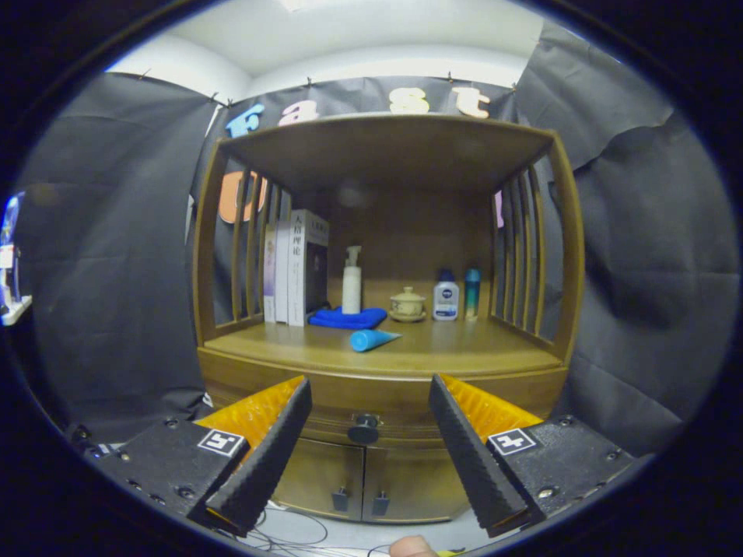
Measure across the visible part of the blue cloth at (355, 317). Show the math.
Physical span: about 15.7 cm
Edges: (310, 316), (383, 319)
Apparent span = sqrt((383 - 310)^2 + (319 - 316)^2) = 73 px
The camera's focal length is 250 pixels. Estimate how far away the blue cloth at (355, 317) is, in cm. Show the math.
Depth = focal length * physical span / apparent span = 250 * 15.7 / 73 = 53.8 cm
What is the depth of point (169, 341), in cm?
86.1
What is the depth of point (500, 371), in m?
0.27
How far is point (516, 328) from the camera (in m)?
0.42
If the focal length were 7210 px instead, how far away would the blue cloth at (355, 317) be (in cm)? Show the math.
Depth = focal length * physical span / apparent span = 7210 * 15.7 / 73 = 1550.6 cm
